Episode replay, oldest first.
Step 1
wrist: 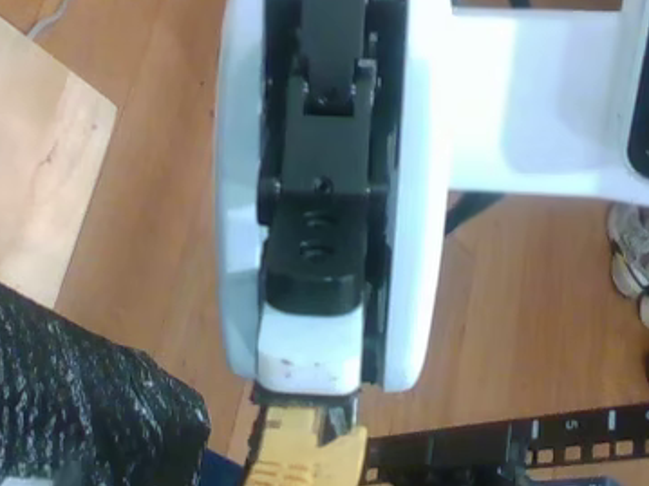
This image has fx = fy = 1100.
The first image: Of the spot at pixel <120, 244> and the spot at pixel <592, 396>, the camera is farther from the spot at pixel <592, 396>.
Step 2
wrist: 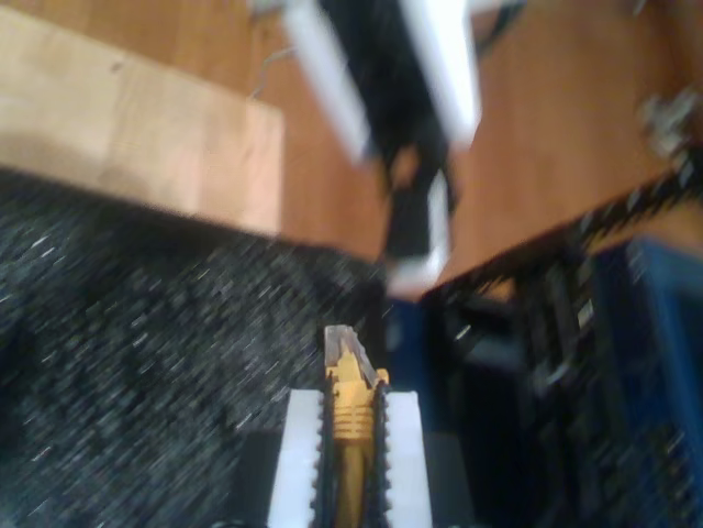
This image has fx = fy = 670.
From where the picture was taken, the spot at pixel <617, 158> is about 2.57 m away.
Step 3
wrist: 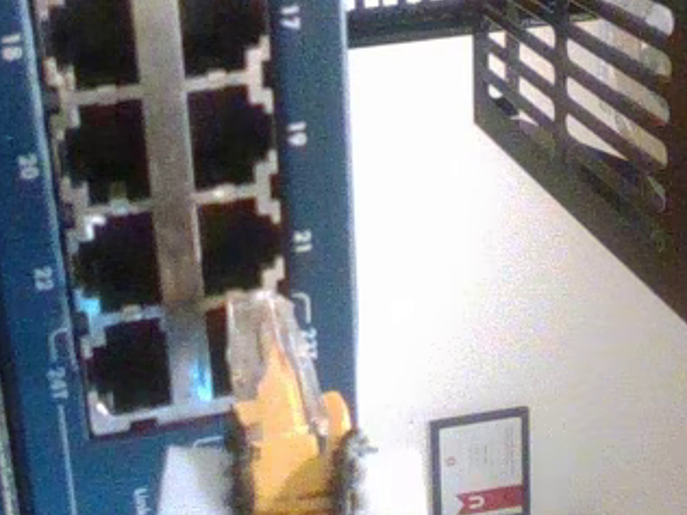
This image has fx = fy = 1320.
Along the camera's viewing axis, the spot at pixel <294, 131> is 0.16 m out.
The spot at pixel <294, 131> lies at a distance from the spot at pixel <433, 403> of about 2.65 m.
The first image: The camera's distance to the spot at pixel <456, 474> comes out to 0.60 m.
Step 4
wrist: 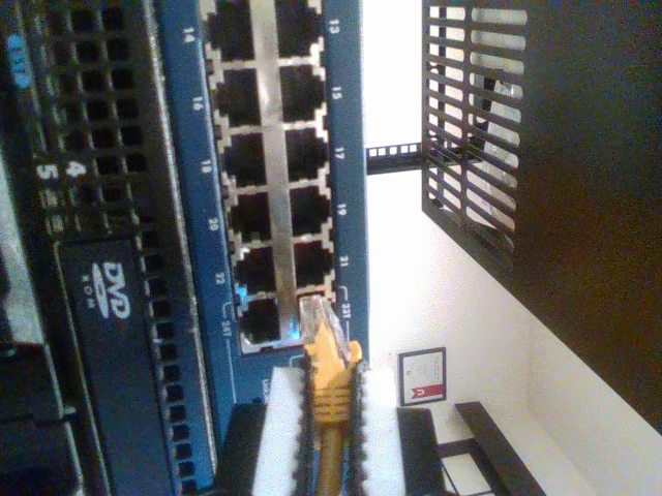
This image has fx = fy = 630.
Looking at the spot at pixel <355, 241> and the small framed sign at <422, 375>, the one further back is the small framed sign at <422, 375>.
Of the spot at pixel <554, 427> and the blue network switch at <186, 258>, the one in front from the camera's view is the blue network switch at <186, 258>.
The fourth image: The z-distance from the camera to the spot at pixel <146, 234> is 0.14 m.
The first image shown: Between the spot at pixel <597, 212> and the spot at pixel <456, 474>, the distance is 2.47 m.
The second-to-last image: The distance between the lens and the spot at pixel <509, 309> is 2.74 m.
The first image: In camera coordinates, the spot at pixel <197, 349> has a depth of 1.83 m.
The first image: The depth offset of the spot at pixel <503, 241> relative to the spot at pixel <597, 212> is -0.39 m.
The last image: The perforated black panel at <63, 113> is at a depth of 0.13 m.
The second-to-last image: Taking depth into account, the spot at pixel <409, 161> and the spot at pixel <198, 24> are 2.42 m apart.
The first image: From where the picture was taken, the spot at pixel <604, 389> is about 2.82 m away.
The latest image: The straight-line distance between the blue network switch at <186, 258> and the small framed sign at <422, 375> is 2.79 m.
